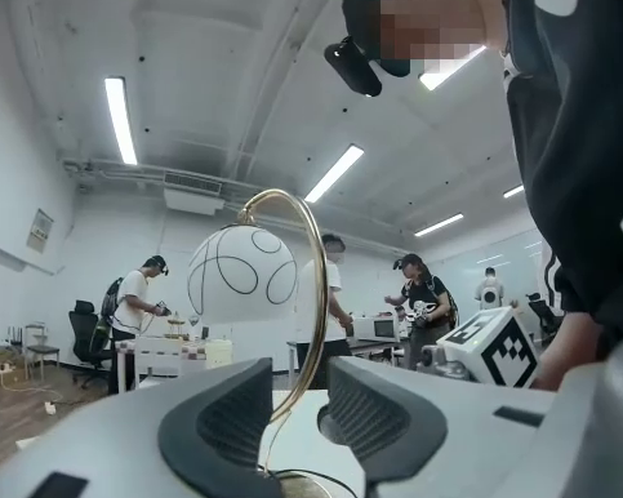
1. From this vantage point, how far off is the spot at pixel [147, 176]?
The camera is 2.41 m from the spot at pixel [147, 176].
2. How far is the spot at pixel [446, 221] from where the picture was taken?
The spot at pixel [446, 221] sits about 3.77 m away.
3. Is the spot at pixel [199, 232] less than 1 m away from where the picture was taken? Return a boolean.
false
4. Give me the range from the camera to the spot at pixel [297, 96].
2.16 m.
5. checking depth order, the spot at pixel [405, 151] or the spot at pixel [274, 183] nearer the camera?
The spot at pixel [405, 151] is closer to the camera.
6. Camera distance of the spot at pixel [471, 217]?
4.38 m or so.
